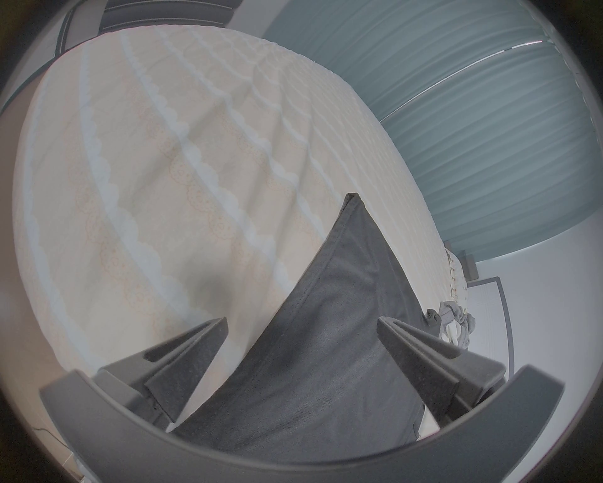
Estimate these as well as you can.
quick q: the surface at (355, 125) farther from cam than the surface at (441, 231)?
no
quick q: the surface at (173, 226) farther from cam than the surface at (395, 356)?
yes
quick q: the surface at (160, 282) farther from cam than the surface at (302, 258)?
no
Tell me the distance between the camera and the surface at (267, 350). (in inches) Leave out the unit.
4.3
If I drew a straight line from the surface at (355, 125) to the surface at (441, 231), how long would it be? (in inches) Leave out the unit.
62.3
